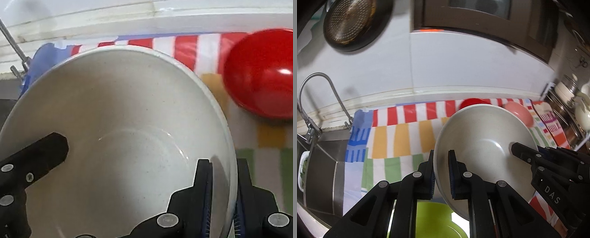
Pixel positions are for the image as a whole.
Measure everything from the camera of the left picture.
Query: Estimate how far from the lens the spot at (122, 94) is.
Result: Around 15.3 cm
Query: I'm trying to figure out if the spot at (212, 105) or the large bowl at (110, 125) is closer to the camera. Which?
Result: The spot at (212, 105)
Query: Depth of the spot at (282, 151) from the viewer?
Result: Around 25.3 cm
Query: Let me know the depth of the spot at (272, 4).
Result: Around 32.0 cm
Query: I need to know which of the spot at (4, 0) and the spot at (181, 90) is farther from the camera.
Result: The spot at (4, 0)
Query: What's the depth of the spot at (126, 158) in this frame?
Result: Around 16.2 cm
